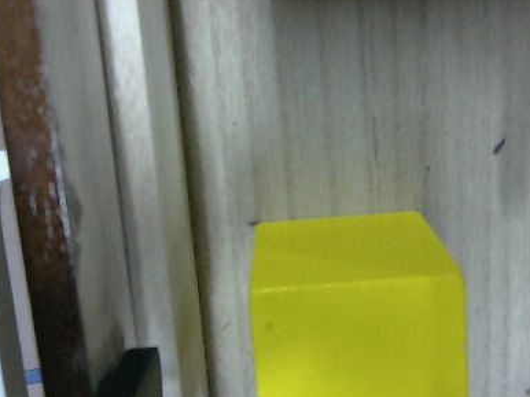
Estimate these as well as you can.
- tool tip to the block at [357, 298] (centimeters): 2.4
